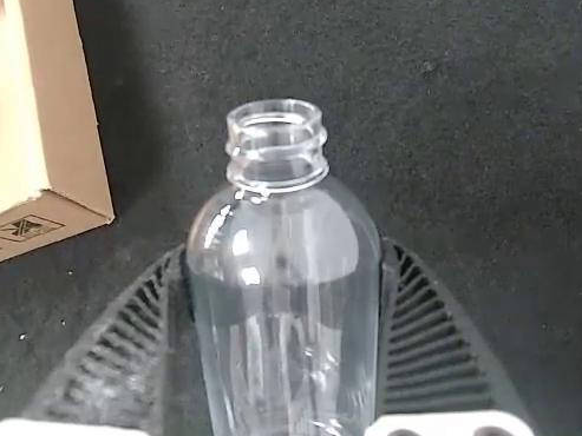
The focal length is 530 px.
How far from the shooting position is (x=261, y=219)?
118 millimetres

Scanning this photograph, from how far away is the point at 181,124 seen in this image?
249 millimetres

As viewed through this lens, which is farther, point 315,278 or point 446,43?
point 446,43

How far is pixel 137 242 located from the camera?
0.24 metres

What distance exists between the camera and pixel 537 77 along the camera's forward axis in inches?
8.71

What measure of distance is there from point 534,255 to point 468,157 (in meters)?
0.05

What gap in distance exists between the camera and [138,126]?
25.4 cm

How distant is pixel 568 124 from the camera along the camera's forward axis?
214 millimetres

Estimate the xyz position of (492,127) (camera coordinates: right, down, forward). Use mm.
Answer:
(83, -37, 220)

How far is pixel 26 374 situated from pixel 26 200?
0.08 meters

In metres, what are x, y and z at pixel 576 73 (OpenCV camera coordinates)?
(0.116, -0.059, 0.218)

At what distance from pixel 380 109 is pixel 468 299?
8.7 centimetres

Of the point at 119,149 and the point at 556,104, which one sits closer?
the point at 556,104

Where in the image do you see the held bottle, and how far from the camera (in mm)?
(281, 330), 119 mm

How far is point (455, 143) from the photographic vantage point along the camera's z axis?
0.22m

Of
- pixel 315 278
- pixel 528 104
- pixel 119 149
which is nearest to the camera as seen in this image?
pixel 315 278

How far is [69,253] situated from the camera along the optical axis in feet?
0.80

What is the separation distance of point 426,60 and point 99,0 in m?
0.17
